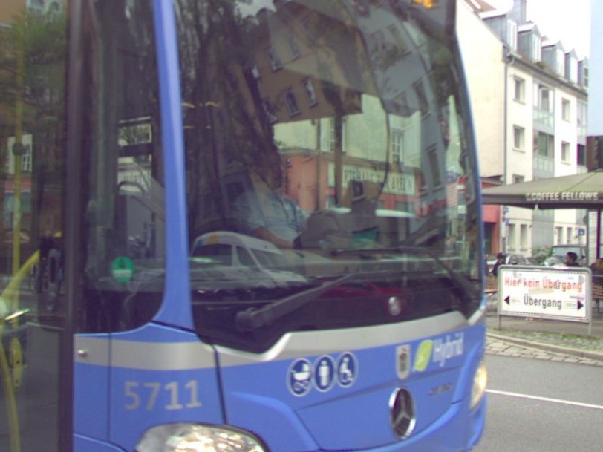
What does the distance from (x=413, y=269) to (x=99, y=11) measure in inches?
88.4

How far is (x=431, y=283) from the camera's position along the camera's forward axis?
4.17 m

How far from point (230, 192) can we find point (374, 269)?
4.34 feet

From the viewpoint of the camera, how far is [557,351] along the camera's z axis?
10.7 meters

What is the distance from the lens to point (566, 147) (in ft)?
169

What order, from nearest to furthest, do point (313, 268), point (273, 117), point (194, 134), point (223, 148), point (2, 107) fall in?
point (2, 107) → point (313, 268) → point (223, 148) → point (273, 117) → point (194, 134)

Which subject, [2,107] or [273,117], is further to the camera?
[273,117]

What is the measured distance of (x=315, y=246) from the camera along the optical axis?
3305 mm

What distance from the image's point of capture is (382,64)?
416 cm

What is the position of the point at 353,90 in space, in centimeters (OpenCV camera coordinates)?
(28, -71, 405)

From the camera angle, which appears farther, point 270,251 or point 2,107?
point 270,251

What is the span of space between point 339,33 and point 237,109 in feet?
4.90

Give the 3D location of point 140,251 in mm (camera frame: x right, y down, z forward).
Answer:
(-534, 81, 2414)

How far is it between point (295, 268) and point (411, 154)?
1.43 metres

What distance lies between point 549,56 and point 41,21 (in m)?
51.8

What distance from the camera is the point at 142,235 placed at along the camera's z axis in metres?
2.43

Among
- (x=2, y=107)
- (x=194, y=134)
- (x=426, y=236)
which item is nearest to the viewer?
(x=2, y=107)

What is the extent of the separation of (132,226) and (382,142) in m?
2.32

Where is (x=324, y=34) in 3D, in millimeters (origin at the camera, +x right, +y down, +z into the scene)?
(106, -918, 3666)

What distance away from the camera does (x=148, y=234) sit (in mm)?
2403

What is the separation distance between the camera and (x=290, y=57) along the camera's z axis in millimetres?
3592

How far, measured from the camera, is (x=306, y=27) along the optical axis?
3561 mm

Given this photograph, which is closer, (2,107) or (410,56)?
(2,107)
